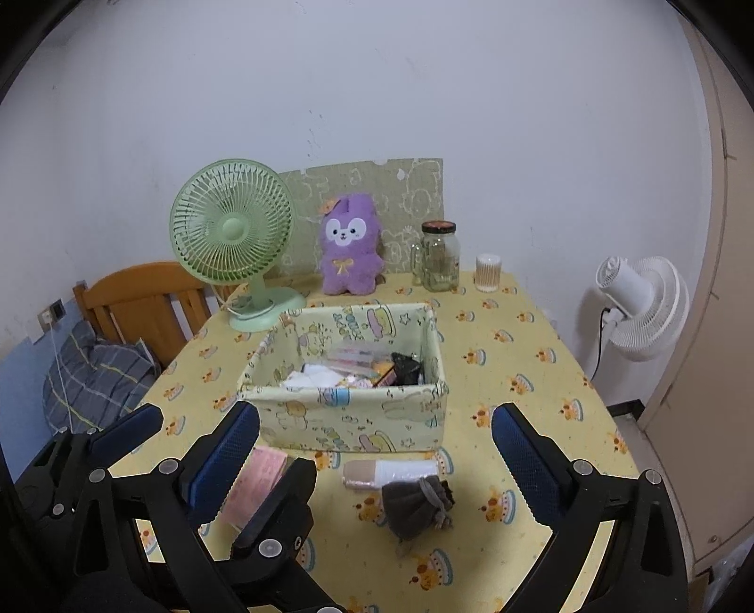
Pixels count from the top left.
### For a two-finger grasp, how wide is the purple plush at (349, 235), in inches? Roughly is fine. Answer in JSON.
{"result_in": 5}

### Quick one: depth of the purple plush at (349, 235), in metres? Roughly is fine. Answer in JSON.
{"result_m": 0.59}

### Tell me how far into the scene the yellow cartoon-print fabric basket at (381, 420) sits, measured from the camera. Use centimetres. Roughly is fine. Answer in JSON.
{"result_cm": 25}

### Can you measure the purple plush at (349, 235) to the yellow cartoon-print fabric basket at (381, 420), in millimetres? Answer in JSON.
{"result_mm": 434}

